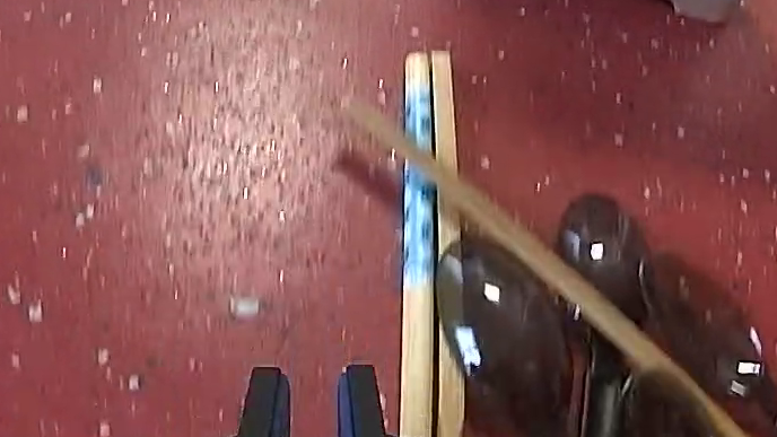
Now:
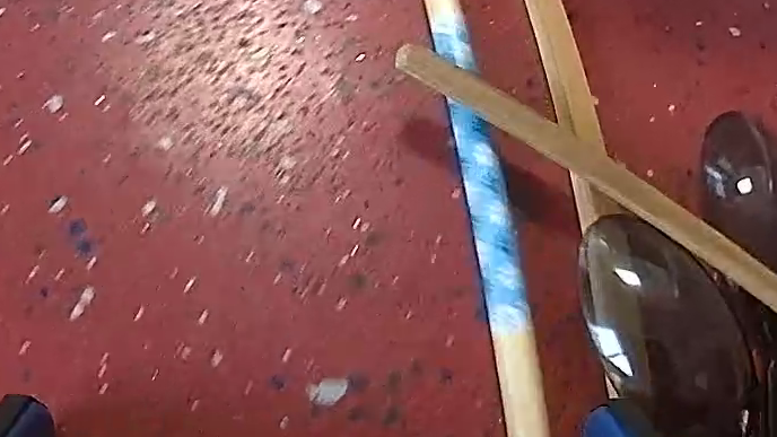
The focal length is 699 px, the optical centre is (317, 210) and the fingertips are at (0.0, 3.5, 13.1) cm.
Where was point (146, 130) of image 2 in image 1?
[157, 116]
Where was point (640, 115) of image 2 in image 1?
[521, 183]
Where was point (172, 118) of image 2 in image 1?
[178, 112]
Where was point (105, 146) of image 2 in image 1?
[125, 121]
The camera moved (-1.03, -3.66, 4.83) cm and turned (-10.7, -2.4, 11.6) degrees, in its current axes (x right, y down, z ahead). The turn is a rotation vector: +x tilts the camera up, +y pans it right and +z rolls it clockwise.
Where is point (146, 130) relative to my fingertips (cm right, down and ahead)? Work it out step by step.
Same point in image 1: (157, 116)
Lens distortion: small
Without the rotation = (157, 116) rotated by (10.7, 2.4, -11.6) degrees = (152, 13)
Disparity in y = 13 - 130 = -117 px
Pixels from centre = 13 - 210 = -197 px
Depth = (focal length * move down - pixels from centre * move ahead) / disparity = (699 * (-3.66) - (-197) * 4.83) / (-117) = (-2558.34 - (-951.51)) / (-117) = -1606.83 / (-117) = 13.7 cm
Right of the camera = (x - centre x) * depth / focal length = (146 - 317) * 13.7 / 699 = -3.4 cm
Down from the camera = (y - centre y) * depth / focal length = (130 - 210) * 13.7 / 699 = -1.6 cm
From the fingertips = (right, down, depth) - fingertips = (-3.4, -1.6, 13.7) - (0.0, 3.5, 13.1) = (-3.4, -5.1, 0.6) cm
If I closed now, would that point be between the fingertips? no
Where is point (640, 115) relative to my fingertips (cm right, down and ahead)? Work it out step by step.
Same point in image 1: (521, 183)
Lens distortion: noticeable, but triangulation still works here
Without the rotation = (521, 183) rotated by (10.7, 2.4, -11.6) degrees = (536, 3)
Disparity in y = 3 - 115 = -112 px
Pixels from centre = 3 - 210 = -207 px
Depth = (focal length * move down - pixels from centre * move ahead) / disparity = (699 * (-3.66) - (-207) * 4.83) / (-112) = (-2558.34 - (-999.81)) / (-112) = -1558.53 / (-112) = 13.9 cm
Right of the camera ~ 7.0 cm
Down from the camera ~ -2.0 cm
From the fingertips = (right, down, depth) - fingertips = (7.0, -2.0, 13.9) - (0.0, 3.5, 13.1) = (7.0, -5.5, 0.8) cm
If I closed now, would that point be between the fingertips? no
